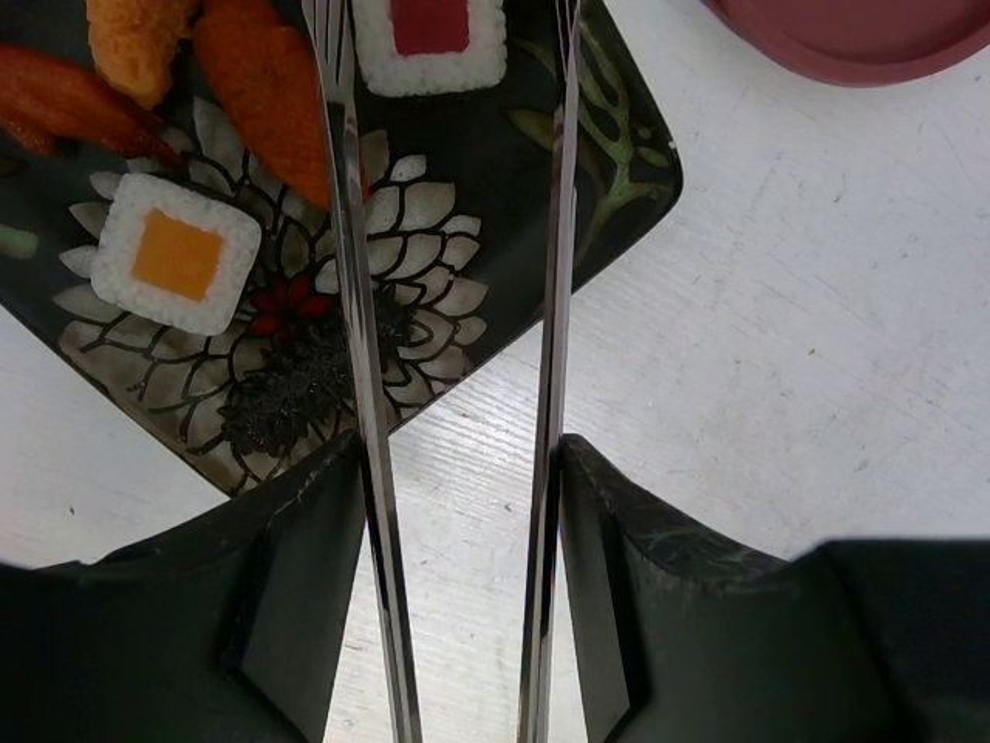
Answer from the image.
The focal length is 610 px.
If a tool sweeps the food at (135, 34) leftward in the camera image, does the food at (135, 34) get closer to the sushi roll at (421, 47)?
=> no
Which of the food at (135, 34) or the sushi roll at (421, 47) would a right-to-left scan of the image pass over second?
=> the food
